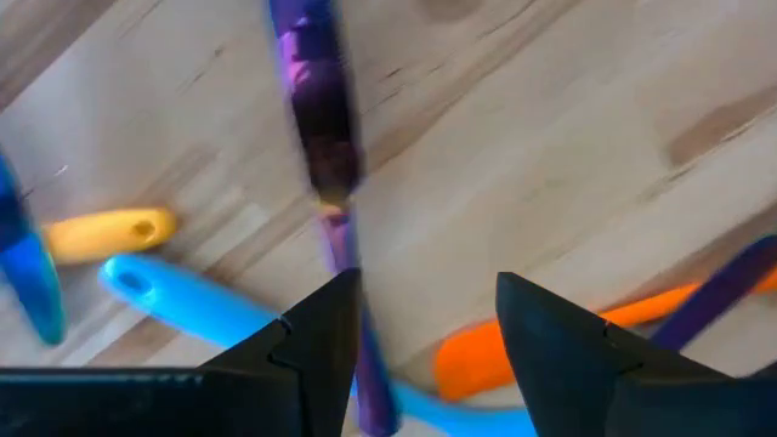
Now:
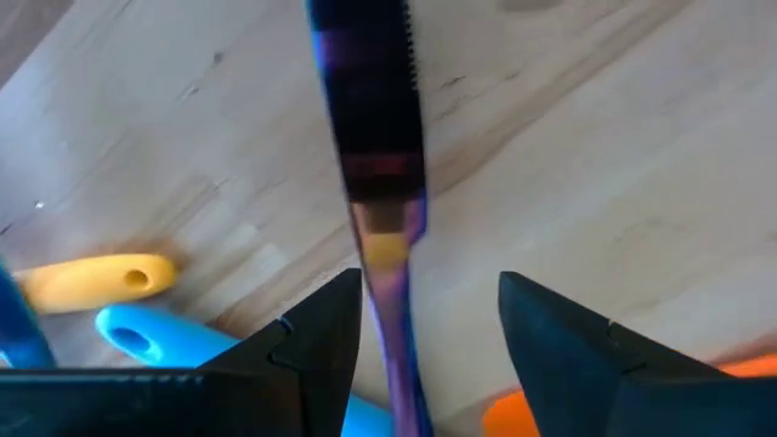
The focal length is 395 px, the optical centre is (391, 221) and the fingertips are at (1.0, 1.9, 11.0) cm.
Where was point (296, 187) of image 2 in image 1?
[274, 156]
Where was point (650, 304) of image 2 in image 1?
[556, 253]
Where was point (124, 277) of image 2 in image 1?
[132, 228]
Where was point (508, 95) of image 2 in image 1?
[436, 82]
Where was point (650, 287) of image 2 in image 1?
[554, 239]
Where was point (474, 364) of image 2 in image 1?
[423, 307]
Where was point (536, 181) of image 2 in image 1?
[460, 149]
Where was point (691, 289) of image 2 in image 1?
[586, 241]
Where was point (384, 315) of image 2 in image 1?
[339, 261]
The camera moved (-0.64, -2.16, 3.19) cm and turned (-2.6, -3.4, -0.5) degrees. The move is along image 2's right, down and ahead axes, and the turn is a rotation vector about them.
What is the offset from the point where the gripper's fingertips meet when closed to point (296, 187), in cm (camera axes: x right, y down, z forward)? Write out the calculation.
In image 1: (274, 156)
Lens distortion: small
Without the rotation = (274, 156) rotated by (2.6, 3.4, 0.5) degrees = (299, 138)
Disparity in y = 138 - 187 = -49 px
Pixels from centre = 138 - 221 = -83 px
Depth = (focal length × move down - pixels from centre × move ahead) / disparity = (395 × (-2.16) - (-83) × 3.19) / (-49) = (-853.2 - (-264.77)) / (-49) = -588.43 / (-49) = 12.0 cm
Right of the camera = (x - centre x) × depth / focal length = (296 - 391) × 12.0 / 395 = -2.9 cm
Down from the camera = (y - centre y) × depth / focal length = (187 - 221) × 12.0 / 395 = -1.0 cm
From the fingertips = (right, down, depth) - fingertips = (-2.9, -1.0, 12.0) - (1.0, 1.9, 11.0) = (-3.9, -2.9, 1.0) cm
If I closed now, would that point be between the fingertips? no
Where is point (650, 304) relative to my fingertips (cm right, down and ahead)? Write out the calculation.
In image 1: (556, 253)
Lens distortion: small
Without the rotation = (556, 253) rotated by (2.6, 3.4, 0.5) degrees = (584, 237)
Disparity in y = 237 - 304 = -67 px
Pixels from centre = 237 - 221 = 16 px
Depth = (focal length × move down - pixels from centre × move ahead) / disparity = (395 × (-2.16) - 16 × 3.19) / (-67) = (-853.2 - 51.04) / (-67) = -904.24 / (-67) = 13.5 cm
Right of the camera ≈ 9.0 cm
Down from the camera ≈ 2.9 cm
From the fingertips = (right, down, depth) - fingertips = (9.0, 2.9, 13.5) - (1.0, 1.9, 11.0) = (8.0, 1.0, 2.5) cm
If I closed now, would that point be between the fingertips? no
